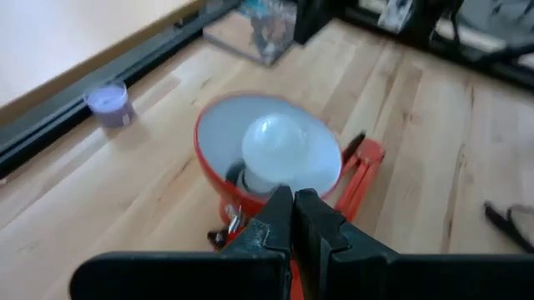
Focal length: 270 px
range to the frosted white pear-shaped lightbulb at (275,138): 21.3 cm
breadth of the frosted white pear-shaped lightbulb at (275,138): 5.5 cm
